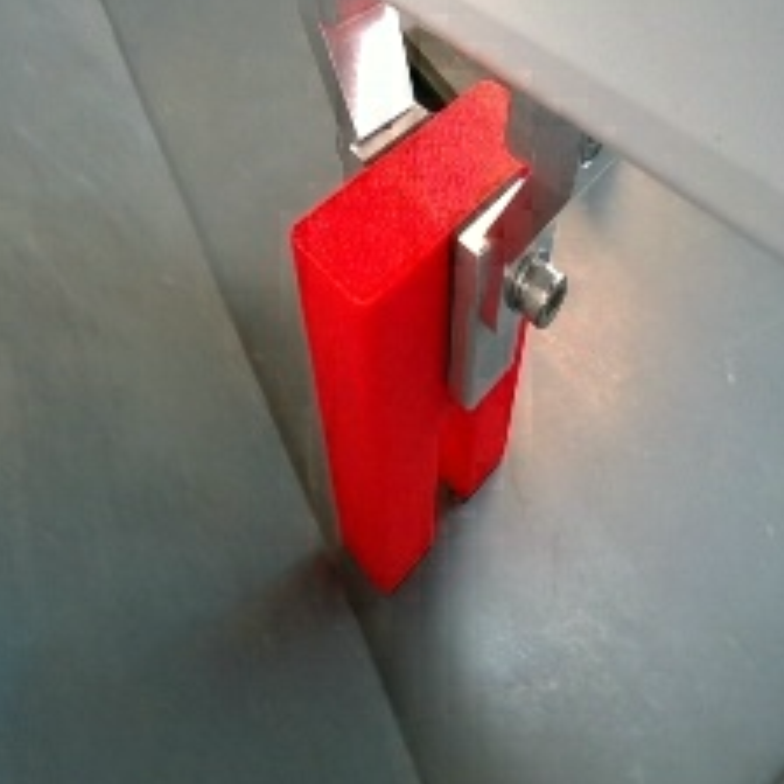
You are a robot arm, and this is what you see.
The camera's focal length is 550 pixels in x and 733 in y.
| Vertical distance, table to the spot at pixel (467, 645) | 0.000 m. |
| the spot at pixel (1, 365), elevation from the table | 0.070 m. |
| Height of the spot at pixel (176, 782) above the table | 0.057 m. |
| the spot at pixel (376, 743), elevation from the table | 0.019 m. |
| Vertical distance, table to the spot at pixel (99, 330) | 0.051 m. |
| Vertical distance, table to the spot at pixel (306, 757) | 0.036 m. |
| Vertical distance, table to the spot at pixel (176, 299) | 0.028 m. |
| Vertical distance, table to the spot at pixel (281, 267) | 0.000 m. |
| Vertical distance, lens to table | 0.177 m. |
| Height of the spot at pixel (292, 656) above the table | 0.031 m. |
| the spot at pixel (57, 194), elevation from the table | 0.052 m. |
